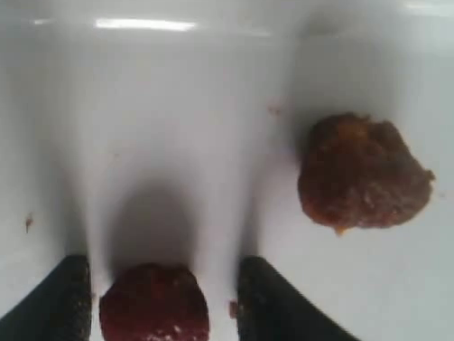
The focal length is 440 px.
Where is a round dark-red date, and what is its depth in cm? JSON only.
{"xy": [153, 317], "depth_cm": 10.2}
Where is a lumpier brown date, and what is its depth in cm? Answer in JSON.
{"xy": [364, 172], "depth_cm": 9.6}
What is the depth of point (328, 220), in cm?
10.2
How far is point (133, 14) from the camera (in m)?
0.108
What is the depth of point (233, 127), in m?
0.119
